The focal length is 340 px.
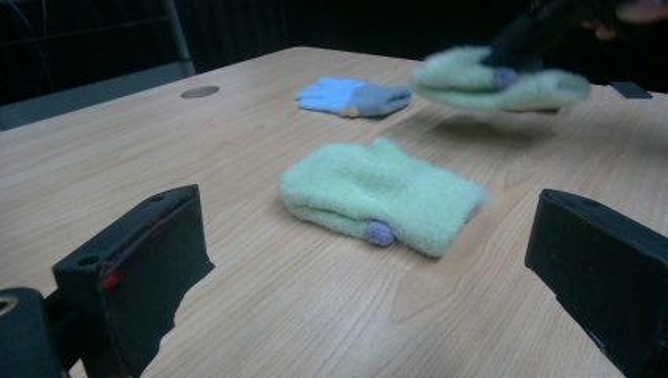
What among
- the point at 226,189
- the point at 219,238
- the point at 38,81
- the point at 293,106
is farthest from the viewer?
the point at 38,81

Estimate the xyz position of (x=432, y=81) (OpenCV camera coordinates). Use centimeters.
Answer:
(7.3, -8.0, 25.2)

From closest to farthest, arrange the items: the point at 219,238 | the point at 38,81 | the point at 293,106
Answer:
the point at 219,238 < the point at 293,106 < the point at 38,81

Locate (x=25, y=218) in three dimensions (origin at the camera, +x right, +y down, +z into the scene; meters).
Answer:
(-0.213, 0.020, 0.235)

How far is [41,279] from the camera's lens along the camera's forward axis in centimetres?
18.4

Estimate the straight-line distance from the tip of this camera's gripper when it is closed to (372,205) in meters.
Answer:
0.08

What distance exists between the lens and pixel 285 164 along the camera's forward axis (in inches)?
10.60

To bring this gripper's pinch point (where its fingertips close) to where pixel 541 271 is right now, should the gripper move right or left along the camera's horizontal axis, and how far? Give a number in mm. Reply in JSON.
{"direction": "right", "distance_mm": 44}

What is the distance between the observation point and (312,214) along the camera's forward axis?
202 millimetres

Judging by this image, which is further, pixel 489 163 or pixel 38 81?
pixel 38 81

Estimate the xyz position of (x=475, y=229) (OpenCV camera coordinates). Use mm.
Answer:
(79, 22, 193)

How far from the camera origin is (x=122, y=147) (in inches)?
12.70

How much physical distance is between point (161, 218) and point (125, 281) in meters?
0.02

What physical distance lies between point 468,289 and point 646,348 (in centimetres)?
9.8

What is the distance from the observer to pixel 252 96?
0.41 meters

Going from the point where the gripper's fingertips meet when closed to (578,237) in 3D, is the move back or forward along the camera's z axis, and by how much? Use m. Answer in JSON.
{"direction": "back", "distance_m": 0.037}

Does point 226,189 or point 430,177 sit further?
point 226,189

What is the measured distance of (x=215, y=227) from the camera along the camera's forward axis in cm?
21.1

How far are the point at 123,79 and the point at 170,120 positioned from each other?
142.2cm

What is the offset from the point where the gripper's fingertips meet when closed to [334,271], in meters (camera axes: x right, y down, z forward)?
(-0.009, 0.034, 0.061)

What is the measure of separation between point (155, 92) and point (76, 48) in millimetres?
1284

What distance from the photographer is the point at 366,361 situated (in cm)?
13.4

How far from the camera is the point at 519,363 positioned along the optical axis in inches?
5.10

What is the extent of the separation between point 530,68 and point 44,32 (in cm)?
171.0

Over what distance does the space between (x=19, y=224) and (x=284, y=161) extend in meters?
0.18

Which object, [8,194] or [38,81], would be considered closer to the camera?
[8,194]

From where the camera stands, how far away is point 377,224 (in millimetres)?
181
